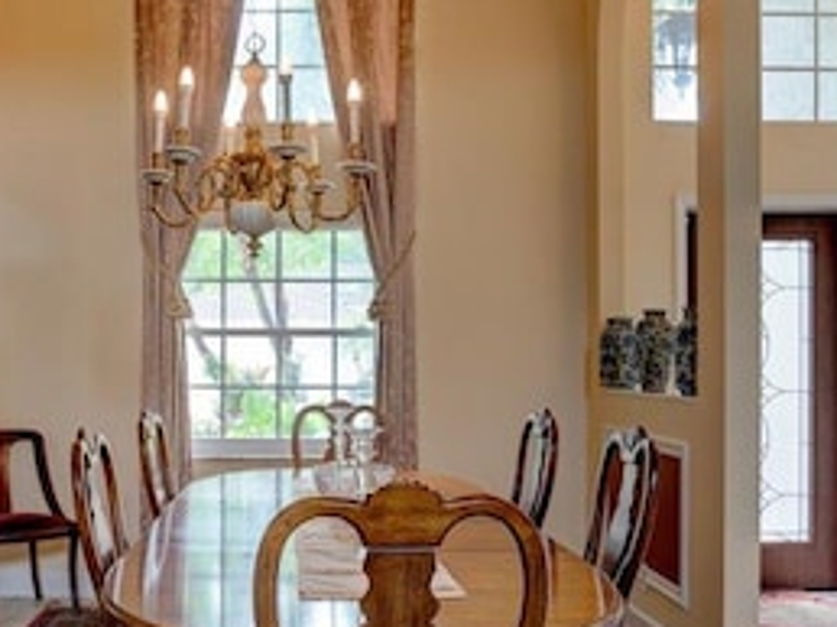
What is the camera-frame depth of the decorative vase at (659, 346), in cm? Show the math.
Edges: (657, 309), (657, 394)
Physical size parallel to the image plane ≈ 35.7 cm
Size in the image = 394 - 309 = 85 px
Focal length ≈ 930 px
Distance from the camera = focal length × physical size / size in the image = 930 × 35.7 / 85 = 390.6 cm
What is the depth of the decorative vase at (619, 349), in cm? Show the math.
Edges: (619, 316), (618, 391)
Physical size parallel to the image plane ≈ 34.7 cm
Size in the image = √((619 - 618)² + (391 - 316)²) = 75 px
Distance from the camera = focal length × physical size / size in the image = 930 × 34.7 / 75 = 430.3 cm
